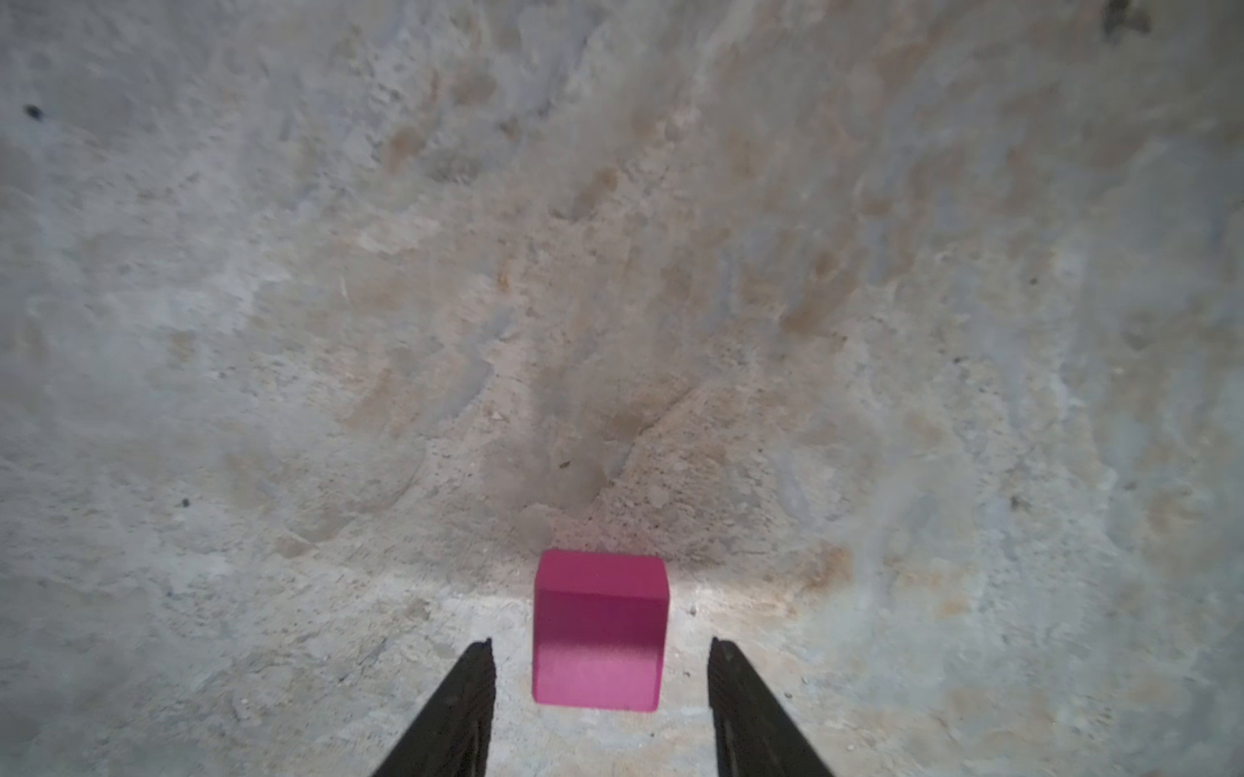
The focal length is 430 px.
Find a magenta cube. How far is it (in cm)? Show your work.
Position in the image: (602, 594)
Opposite edges: (534, 625), (665, 635)
Apparent size = √((665 − 534)² + (635 − 625)²) = 131 px
Actual size ≈ 2.9 cm
Depth = focal length × actual size ÷ apparent size = 430 × 2.9 ÷ 131 = 9.5 cm
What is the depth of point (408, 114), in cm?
8.6
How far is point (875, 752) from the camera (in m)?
0.12
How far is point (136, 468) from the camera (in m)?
0.11
